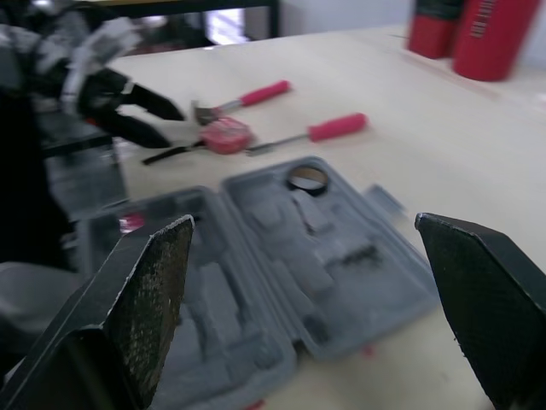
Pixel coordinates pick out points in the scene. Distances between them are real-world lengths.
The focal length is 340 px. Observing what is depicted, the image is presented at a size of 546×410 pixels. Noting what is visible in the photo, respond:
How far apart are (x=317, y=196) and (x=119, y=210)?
18.7 cm

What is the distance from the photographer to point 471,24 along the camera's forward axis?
1.811 ft

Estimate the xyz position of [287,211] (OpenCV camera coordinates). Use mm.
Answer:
(12, 6, 320)

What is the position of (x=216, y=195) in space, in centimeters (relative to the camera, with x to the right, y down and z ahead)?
(-5.6, -1.0, 32.5)

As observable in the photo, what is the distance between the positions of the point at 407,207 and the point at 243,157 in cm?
19.3

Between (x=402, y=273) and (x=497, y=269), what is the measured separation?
0.703 feet

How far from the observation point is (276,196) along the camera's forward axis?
0.338m

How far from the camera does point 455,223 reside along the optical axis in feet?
0.278

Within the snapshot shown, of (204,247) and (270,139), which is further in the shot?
(270,139)

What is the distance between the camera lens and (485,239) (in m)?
0.071

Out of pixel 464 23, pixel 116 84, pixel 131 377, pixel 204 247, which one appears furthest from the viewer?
pixel 464 23

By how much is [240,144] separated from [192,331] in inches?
9.55

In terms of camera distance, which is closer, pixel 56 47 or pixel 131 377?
pixel 131 377

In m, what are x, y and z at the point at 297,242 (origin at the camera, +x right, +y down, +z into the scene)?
(0.020, 0.032, 0.292)

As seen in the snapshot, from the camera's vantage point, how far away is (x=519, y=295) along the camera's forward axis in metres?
0.060

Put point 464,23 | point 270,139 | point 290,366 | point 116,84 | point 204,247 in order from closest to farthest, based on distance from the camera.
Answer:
1. point 290,366
2. point 204,247
3. point 116,84
4. point 270,139
5. point 464,23

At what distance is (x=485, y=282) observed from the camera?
6.9cm

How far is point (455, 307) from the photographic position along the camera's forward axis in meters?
0.081

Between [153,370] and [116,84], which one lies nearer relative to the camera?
[153,370]

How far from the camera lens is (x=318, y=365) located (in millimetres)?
220

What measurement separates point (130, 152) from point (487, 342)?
42.3cm

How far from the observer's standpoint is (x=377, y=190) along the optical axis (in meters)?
0.346

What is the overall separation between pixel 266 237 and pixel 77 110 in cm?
22.8
